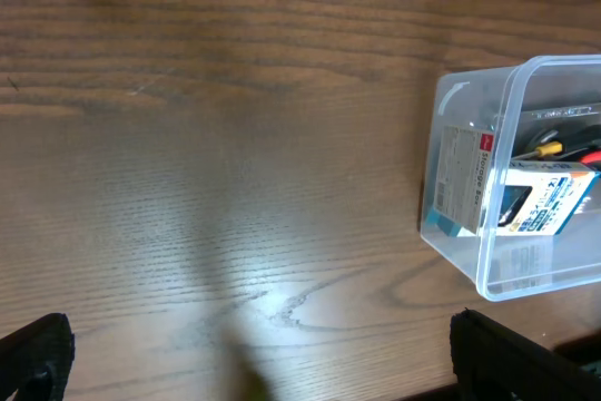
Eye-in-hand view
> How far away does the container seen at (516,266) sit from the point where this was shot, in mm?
332
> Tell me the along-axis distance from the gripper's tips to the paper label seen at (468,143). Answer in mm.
206
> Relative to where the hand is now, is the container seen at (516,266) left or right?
right
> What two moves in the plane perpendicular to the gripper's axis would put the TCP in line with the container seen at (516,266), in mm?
223 right / 128 down
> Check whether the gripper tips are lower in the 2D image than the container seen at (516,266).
yes
